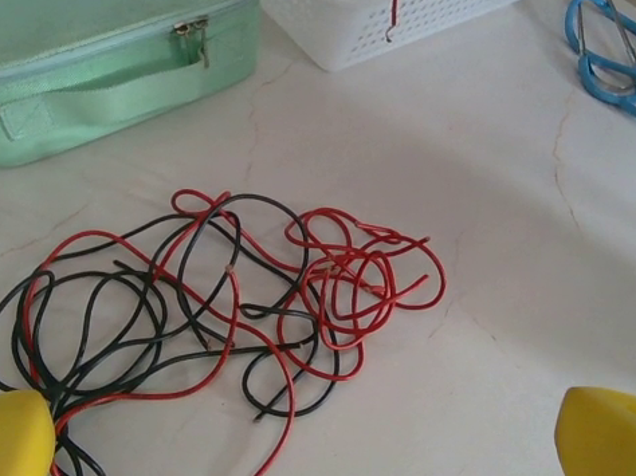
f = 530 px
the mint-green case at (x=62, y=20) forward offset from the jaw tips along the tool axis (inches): 11.9
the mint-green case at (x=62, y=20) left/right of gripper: left
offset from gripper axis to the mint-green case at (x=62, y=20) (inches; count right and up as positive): -6.3, 1.6
